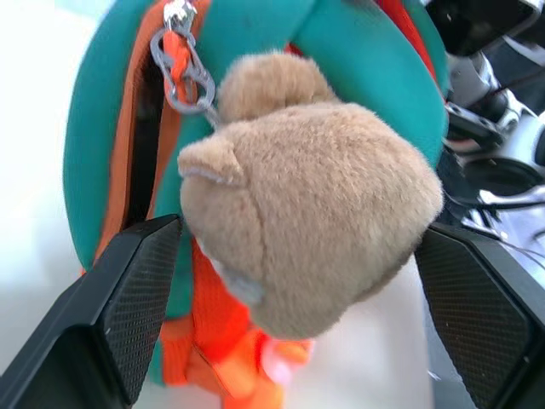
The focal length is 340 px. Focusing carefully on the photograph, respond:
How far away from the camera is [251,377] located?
195mm

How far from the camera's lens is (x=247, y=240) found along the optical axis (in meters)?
0.082

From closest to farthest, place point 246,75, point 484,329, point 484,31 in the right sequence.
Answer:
point 484,329
point 246,75
point 484,31

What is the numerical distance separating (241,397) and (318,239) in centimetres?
15.2

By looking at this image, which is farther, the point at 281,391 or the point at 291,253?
the point at 281,391

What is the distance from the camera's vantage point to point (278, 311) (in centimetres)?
8.7

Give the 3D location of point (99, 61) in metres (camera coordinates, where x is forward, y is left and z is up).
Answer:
(0.115, 0.060, 0.050)

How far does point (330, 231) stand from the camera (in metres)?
0.079

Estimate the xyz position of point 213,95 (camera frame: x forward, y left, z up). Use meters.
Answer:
(0.105, 0.019, 0.035)

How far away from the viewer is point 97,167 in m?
0.122

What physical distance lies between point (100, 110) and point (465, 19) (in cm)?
19.0

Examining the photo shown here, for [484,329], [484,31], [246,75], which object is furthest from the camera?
[484,31]

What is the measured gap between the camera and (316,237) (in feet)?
0.261

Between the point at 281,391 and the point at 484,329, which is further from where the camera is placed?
the point at 281,391

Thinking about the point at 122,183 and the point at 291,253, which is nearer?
the point at 291,253

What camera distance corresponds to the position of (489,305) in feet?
0.218

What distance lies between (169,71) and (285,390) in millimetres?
192

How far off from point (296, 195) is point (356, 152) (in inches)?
0.74

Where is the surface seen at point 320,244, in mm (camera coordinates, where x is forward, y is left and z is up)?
(80, -11, -9)

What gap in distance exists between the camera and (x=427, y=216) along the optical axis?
0.088m

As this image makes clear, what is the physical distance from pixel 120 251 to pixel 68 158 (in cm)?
7.2

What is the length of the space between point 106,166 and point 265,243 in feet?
0.248

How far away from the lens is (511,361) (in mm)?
61
